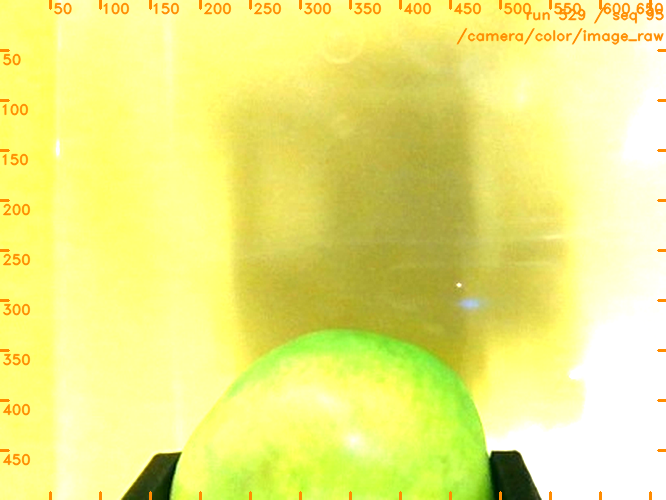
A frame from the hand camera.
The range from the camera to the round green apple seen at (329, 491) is twelve centimetres.
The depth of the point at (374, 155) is twenty-one centimetres.
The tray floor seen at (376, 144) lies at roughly twenty-one centimetres from the camera.
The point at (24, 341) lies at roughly twenty-two centimetres from the camera.
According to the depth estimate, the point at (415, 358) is fourteen centimetres from the camera.
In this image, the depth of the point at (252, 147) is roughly twenty-two centimetres.
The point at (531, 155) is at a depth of nineteen centimetres.
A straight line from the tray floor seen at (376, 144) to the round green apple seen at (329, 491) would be twelve centimetres long.
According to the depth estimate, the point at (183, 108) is twenty-two centimetres from the camera.
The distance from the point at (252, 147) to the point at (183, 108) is three centimetres.
